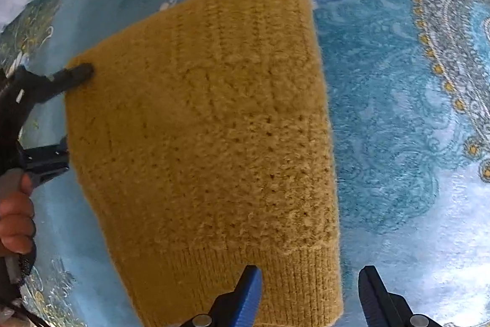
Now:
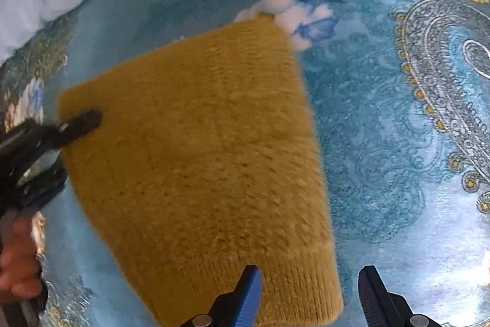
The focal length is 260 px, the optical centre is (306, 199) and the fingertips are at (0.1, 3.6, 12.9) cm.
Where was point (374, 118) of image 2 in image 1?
[386, 91]
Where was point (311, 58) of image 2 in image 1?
[316, 20]
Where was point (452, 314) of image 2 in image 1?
[458, 314]
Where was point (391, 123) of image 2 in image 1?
[405, 98]
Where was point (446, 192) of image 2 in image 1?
[462, 180]
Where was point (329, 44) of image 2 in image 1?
[337, 7]
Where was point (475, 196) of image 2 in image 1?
out of view
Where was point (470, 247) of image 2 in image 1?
[482, 242]
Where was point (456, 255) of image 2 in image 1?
[467, 251]
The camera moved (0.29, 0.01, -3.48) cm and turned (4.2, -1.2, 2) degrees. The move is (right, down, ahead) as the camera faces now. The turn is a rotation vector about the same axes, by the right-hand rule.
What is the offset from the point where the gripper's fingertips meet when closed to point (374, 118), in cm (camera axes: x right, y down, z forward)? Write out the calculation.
Same point in image 1: (386, 91)
Lens distortion: too large to triangulate
Depth by eye: about 23.6 cm
Right of the camera: about 6.5 cm
Down from the camera: about -7.8 cm
From the fingertips = (right, down, depth) - fingertips = (6.5, -7.8, 23.6) - (0.1, 3.6, 12.9) = (6.4, -11.4, 10.7) cm
If I closed now, would that point be between the fingertips? no
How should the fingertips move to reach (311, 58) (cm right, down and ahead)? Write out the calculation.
Same point in image 1: (316, 20)
Lens distortion: too large to triangulate
Depth by eye: about 23.1 cm
Right of the camera: about 0.5 cm
Down from the camera: about -14.0 cm
From the fingertips = (right, down, depth) - fingertips = (0.5, -14.0, 23.1) - (0.1, 3.6, 12.9) = (0.4, -17.6, 10.2) cm
If I closed now, would that point be between the fingertips? no
